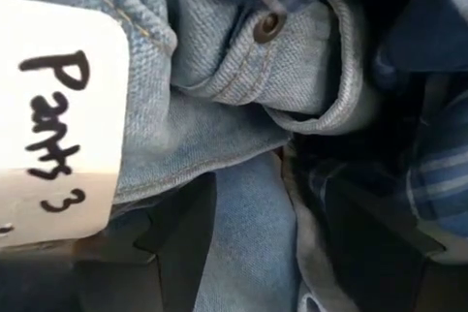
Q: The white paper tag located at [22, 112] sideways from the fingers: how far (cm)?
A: left: 4.3 cm
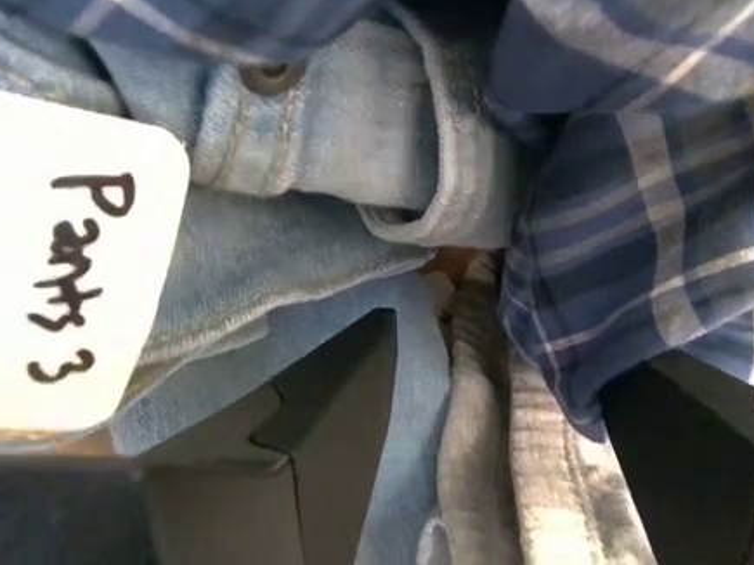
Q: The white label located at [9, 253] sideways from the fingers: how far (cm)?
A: left: 6.3 cm
